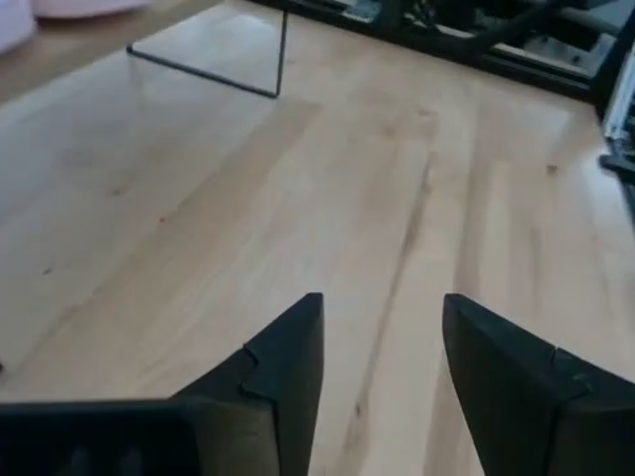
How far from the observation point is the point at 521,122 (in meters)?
0.584

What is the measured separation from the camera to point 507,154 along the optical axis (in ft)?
1.686

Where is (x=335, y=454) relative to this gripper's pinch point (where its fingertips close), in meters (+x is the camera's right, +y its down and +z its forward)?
(-0.008, 0.103, 0.133)

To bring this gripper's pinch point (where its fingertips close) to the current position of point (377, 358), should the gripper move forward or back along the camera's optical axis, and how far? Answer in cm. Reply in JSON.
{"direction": "forward", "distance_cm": 18.0}

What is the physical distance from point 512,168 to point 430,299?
251 millimetres

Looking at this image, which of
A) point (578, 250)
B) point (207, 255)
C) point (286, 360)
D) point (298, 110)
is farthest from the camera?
point (298, 110)

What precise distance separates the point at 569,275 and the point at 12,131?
1.710 ft

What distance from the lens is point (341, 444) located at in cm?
24.6

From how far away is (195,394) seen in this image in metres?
0.060

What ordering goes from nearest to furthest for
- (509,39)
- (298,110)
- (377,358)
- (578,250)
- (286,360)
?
(286,360), (377,358), (578,250), (298,110), (509,39)

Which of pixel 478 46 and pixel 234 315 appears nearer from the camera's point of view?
pixel 234 315

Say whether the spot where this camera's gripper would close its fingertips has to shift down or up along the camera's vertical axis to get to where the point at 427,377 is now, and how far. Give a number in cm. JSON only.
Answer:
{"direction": "down", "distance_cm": 7.4}

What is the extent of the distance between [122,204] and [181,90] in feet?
0.663

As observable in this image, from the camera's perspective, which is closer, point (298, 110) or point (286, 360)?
point (286, 360)

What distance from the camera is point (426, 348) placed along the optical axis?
11.79 inches

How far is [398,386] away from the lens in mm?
276

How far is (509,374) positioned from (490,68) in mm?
750

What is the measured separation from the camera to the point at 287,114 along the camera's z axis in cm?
50.4

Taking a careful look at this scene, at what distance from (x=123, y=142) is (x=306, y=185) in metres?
0.177

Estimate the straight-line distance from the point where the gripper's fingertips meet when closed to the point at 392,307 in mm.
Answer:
221

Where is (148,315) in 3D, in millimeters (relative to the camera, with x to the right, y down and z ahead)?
(-111, 52, 292)

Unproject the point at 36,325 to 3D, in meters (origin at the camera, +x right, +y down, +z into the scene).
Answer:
(-0.173, 0.054, 0.275)

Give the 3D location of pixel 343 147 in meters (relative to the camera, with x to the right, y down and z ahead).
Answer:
(0.029, -0.100, 0.471)

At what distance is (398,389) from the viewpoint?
274mm

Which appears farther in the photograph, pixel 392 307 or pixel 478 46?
pixel 478 46

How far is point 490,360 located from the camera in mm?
77

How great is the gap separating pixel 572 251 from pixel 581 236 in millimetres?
35
